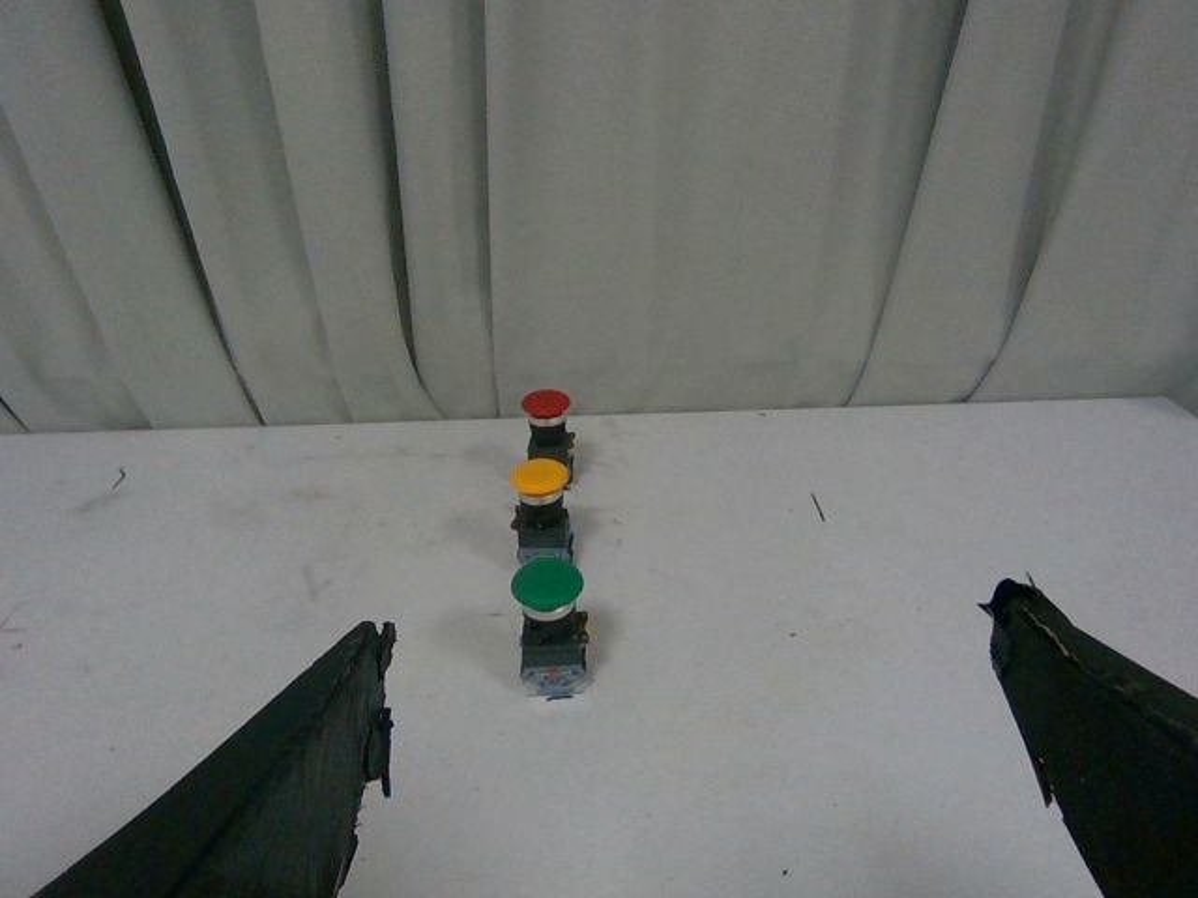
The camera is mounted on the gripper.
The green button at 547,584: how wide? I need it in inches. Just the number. 1.3
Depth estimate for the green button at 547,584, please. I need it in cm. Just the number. 39.4
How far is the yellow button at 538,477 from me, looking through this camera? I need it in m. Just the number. 0.486
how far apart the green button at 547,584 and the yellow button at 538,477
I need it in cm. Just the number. 10.7
